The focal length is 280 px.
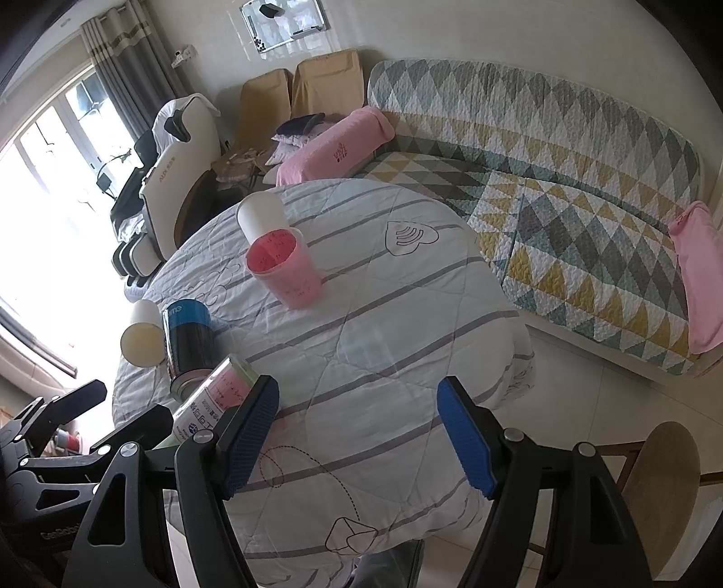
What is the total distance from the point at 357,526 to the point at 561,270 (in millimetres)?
758

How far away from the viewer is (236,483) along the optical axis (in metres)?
0.065

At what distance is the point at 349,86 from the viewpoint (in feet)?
3.588

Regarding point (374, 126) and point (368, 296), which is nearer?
point (368, 296)

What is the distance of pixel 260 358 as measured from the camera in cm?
27.6

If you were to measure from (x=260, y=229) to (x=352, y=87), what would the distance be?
1.285 meters

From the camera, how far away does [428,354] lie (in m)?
0.235

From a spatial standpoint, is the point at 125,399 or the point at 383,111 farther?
the point at 383,111

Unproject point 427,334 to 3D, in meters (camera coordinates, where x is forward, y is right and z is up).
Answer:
(0.246, 0.064, -0.023)

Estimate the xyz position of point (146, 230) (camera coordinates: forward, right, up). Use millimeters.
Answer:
(1271, -1256, 472)

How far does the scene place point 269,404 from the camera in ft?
0.338

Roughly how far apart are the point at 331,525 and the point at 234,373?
146 mm

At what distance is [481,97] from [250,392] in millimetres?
1206

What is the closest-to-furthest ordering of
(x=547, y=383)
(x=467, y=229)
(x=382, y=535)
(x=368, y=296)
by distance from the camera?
1. (x=382, y=535)
2. (x=368, y=296)
3. (x=467, y=229)
4. (x=547, y=383)

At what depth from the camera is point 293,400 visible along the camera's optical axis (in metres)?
0.243

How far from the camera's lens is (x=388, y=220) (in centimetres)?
34.3

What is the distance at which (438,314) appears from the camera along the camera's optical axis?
254 mm

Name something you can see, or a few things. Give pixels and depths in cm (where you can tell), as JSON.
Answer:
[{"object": "wooden chair", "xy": [664, 489]}, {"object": "pink cup", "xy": [285, 267], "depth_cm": 25.4}]
